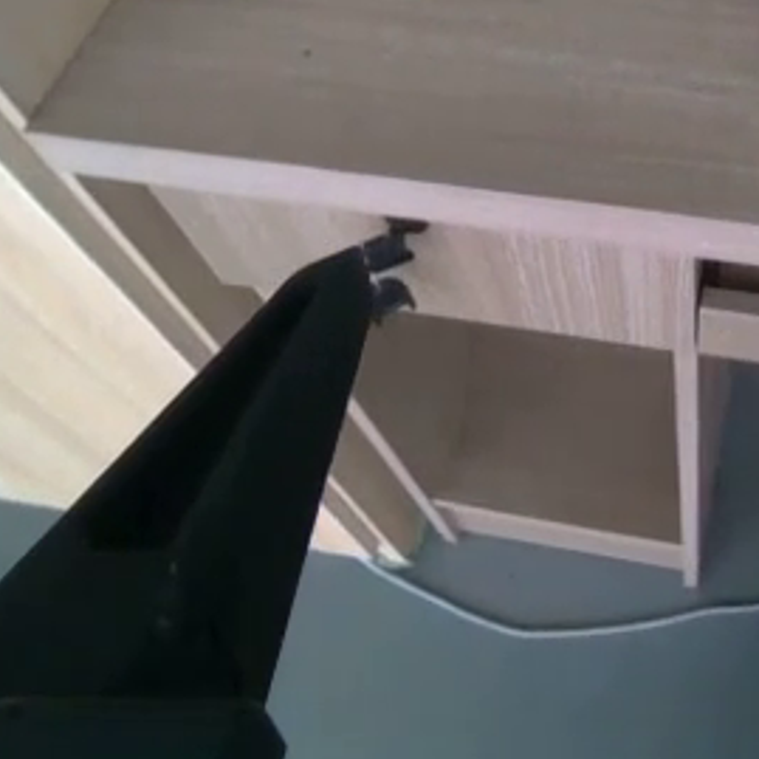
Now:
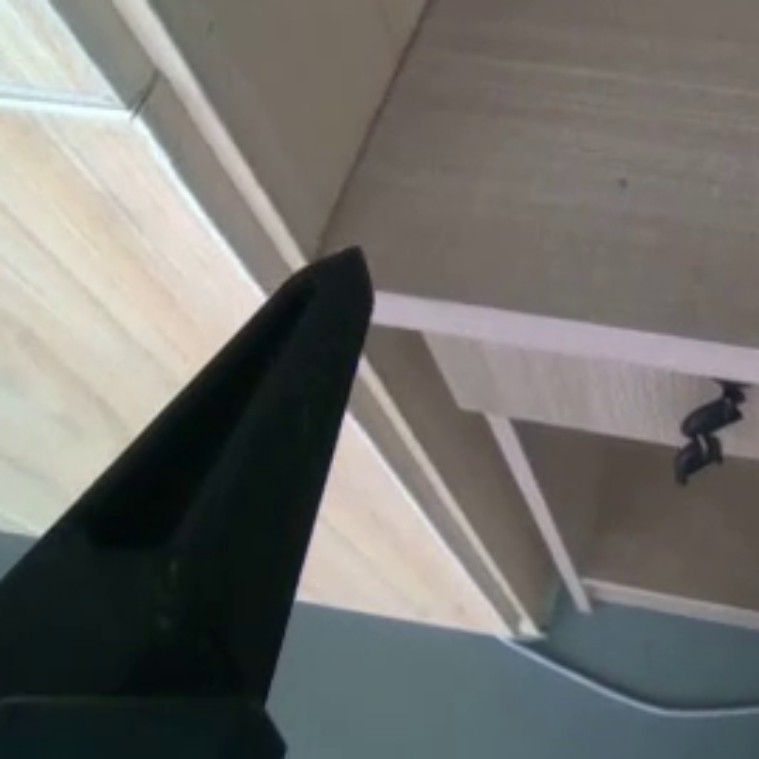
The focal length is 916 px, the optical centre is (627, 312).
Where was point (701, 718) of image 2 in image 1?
[553, 637]
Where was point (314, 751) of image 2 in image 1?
hidden
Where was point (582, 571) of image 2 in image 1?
[430, 491]
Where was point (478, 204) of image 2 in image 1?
[180, 71]
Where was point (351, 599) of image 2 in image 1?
hidden
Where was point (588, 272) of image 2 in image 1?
[259, 120]
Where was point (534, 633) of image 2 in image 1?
[399, 559]
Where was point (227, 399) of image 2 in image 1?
on the gripper
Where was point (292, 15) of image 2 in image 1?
out of view
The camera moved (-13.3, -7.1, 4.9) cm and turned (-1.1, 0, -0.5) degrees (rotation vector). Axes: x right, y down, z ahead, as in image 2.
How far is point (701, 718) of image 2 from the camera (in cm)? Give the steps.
Same point in image 1: (553, 637)
Lens distortion: small
With the camera's turn undone = (553, 637) rotated by (1.1, 0, 0.5) degrees = (551, 617)
Shift in x = 551 - 701 = -150 px
Pixels from centre = 551 - 627 = -76 px
Depth = (focal length * move right - pixels from centre * move ahead) / shift = (916 * (-13.3) - (-76) * 4.9) / (-150) = (-12182.8 - (-372.4)) / (-150) = -11810.4 / (-150) = 78.7 cm
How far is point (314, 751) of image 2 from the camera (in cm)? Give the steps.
Same point in image 1: hidden, so can't triangulate
Depth by eye ≈ 79.9 cm
